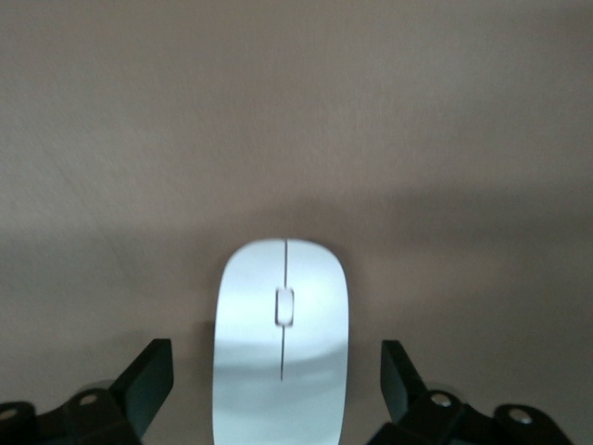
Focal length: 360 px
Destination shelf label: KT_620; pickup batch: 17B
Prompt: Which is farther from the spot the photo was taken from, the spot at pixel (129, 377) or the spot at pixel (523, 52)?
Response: the spot at pixel (523, 52)

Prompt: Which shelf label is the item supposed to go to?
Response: Shelf KT_620

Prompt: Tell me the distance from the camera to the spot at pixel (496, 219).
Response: 17.8 cm

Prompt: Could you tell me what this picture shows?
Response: A white computer mouse lies on a smooth brownish-grey surface, with two black gripper fingers reaching in from the bottom corners.

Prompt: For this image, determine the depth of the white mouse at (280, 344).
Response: 14.7 cm

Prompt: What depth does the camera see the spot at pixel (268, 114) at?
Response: 16.3 cm

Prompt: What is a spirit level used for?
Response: It is used to check whether a surface is perfectly horizontal or vertical.

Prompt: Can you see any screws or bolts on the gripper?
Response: Yes, there are round metal fasteners on the gripper's dark parts.

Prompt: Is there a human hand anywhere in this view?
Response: No, there is no human hand in view.

